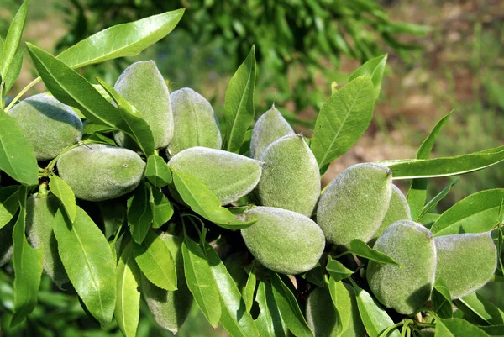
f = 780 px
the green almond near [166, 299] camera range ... 31.7cm.
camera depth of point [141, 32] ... 33.0cm.
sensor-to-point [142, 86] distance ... 31.7cm.
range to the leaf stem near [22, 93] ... 32.3cm.
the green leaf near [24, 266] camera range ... 28.2cm.
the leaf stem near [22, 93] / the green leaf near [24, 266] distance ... 7.9cm.
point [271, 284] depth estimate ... 31.4cm.
